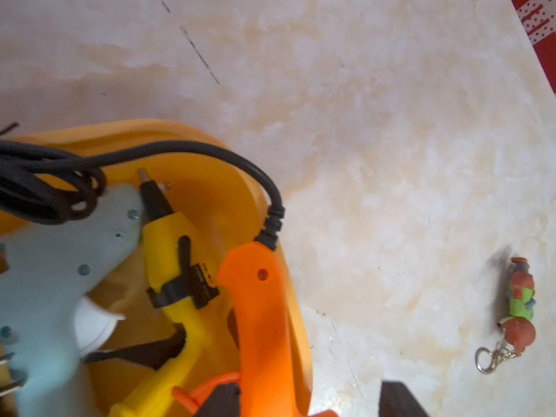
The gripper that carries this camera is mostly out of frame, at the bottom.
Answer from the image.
How far should you strafe to line up with the pale blue glue gun? Give it in cm.
13.3 centimeters left
After a 3.7 centimeters push forward along its pointing axis, is the end effector still shy of the pale blue glue gun? Yes or no?
yes
